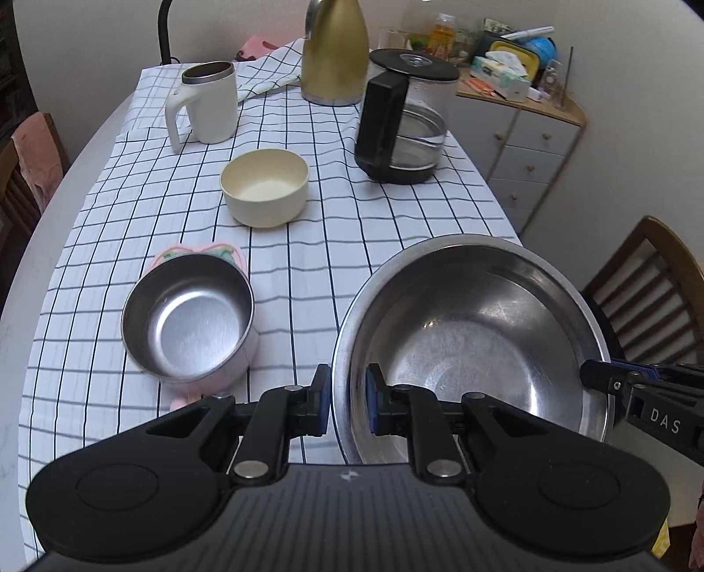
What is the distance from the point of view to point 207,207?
410 mm

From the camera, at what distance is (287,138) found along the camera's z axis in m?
0.512

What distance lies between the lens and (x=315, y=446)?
26.7 cm

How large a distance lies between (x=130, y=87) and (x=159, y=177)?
0.676 m

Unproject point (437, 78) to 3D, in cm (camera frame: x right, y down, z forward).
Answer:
(10.9, -26.3, 33.0)

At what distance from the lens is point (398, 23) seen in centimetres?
70.9

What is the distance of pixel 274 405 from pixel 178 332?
24.4 cm

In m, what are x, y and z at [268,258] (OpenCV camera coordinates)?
(-0.092, -0.040, 0.371)

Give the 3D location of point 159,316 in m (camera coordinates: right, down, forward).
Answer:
(-0.182, 0.023, 0.282)

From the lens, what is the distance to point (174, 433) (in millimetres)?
75

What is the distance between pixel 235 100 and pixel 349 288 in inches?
15.09

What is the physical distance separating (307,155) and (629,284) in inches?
35.48

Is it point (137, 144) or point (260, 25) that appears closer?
point (137, 144)

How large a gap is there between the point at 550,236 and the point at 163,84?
4.307 ft

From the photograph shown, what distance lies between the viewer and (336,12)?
0.436 metres

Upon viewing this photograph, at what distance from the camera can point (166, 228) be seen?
38.5 cm

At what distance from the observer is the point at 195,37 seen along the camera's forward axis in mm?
675

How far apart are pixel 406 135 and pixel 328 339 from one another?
28.4cm

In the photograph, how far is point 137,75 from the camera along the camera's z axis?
0.699 meters

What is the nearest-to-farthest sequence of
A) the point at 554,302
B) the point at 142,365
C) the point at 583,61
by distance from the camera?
the point at 554,302 < the point at 142,365 < the point at 583,61

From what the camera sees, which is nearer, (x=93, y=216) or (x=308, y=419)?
(x=308, y=419)

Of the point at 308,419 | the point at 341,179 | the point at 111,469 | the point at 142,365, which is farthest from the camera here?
the point at 341,179
